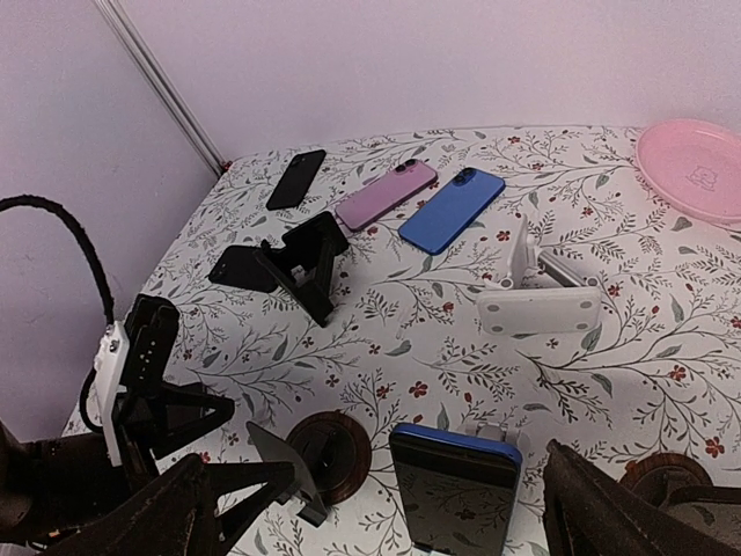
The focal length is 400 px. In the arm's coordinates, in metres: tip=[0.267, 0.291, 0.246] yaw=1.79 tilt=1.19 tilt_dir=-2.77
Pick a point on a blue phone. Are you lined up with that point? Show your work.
Blue phone: pixel (459, 480)
Going straight down, the gripper lands at: (465, 519)
Error right in the image ≈ 0.003 m
Error up in the image ≈ 0.019 m
Image right, in the arm's axes = (cos(yaw), sin(yaw)) = (cos(1.79), sin(1.79)) = (-0.217, 0.976)
Image up, in the arm's axes = (-sin(yaw), cos(yaw)) = (-0.976, -0.217)
Move = error right × image right + error up × image up = 0.003 × (-0.217, 0.976) + 0.019 × (-0.976, -0.217) = (-0.019, -0.001) m
Target = tip + move = (0.267, 0.291) + (-0.019, -0.001) = (0.248, 0.290) m
Distance to move = √((-0.019)² + (-0.001)²) = 0.019 m
Lined up (within 0.02 m)? 0.019 < 0.02, so yes
